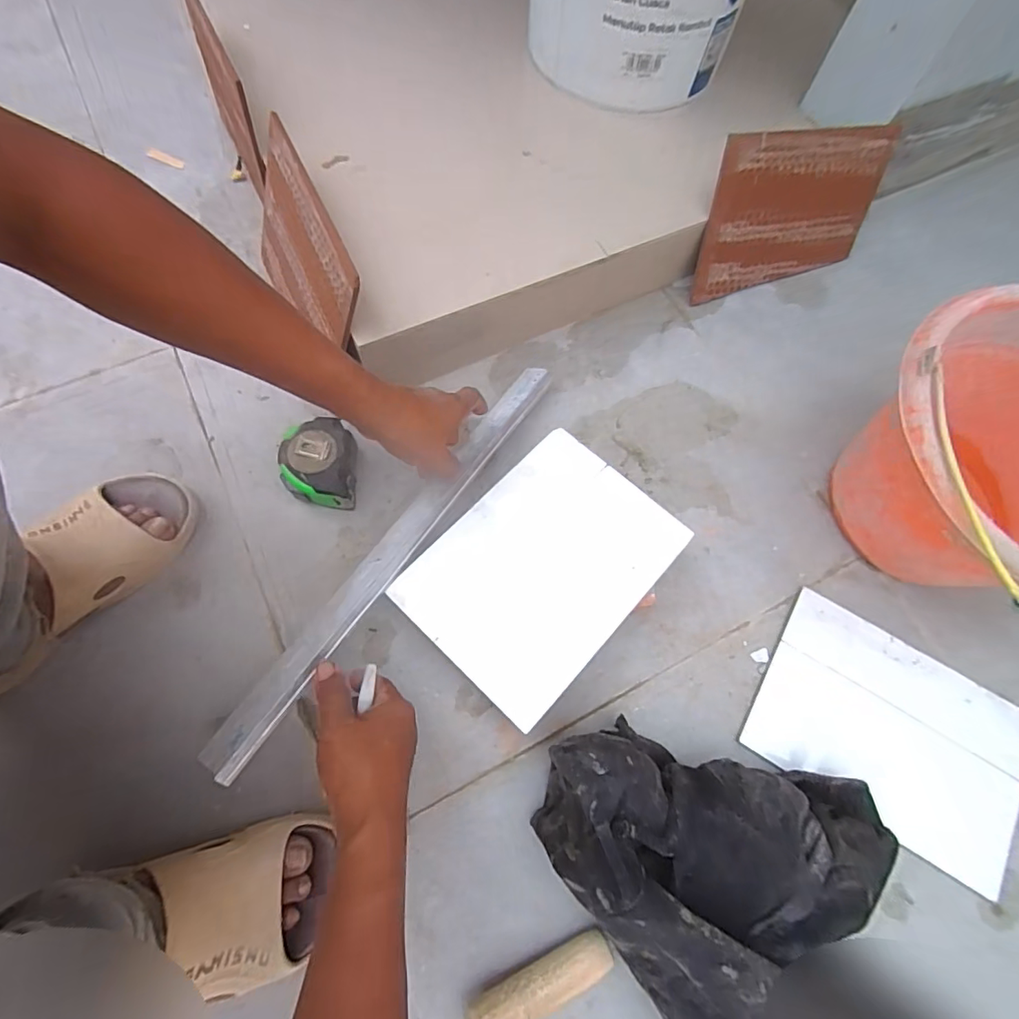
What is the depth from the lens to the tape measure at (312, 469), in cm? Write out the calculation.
Opposite edges: (319, 416), (320, 506)
Physical span across the view ≈ 9.8 cm
Apparent span = √((320 − 319)² + (506 − 416)²) = 90 px
Focal length ≈ 520 px
Distance = focal length × physical span / apparent span = 520 × 9.8 / 90 = 56.6 cm
